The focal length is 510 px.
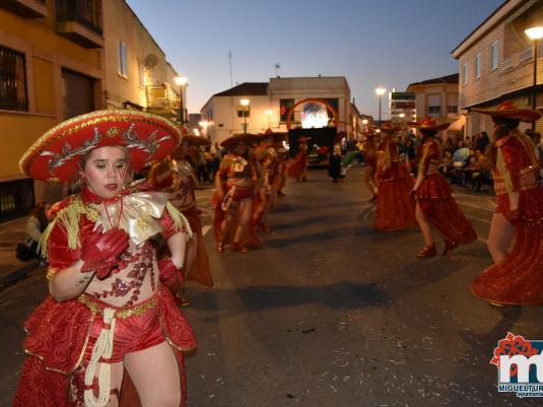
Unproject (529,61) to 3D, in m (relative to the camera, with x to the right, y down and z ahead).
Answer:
(10.81, -5.96, 21.70)

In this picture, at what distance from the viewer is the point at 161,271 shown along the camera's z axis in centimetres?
265

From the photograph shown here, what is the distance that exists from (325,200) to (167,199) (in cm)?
1354

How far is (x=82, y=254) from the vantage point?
7.16ft

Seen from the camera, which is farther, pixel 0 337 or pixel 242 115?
pixel 242 115

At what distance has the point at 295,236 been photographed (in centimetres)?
987

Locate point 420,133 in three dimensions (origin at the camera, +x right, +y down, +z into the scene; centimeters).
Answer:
(236, -111, 818)

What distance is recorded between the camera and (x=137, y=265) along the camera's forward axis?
2540 millimetres

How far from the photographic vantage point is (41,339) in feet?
8.02

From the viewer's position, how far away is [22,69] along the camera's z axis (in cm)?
1288

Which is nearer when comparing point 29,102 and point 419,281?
point 419,281

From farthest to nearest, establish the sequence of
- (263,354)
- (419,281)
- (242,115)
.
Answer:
(242,115) → (419,281) → (263,354)

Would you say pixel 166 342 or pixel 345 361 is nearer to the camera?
pixel 166 342

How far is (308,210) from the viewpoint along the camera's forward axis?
13.7 metres

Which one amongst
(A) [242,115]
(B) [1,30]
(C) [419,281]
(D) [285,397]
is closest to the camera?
(D) [285,397]

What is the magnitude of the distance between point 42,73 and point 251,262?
9470mm

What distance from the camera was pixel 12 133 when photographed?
1223 cm

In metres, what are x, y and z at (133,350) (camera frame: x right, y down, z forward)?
(-0.66, 0.70, 2.45)

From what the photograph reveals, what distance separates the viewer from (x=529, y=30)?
49.0 feet

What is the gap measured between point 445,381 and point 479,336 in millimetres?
1014

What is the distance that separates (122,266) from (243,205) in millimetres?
6012

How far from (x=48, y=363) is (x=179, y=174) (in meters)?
3.78

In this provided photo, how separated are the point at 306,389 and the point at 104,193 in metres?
2.16
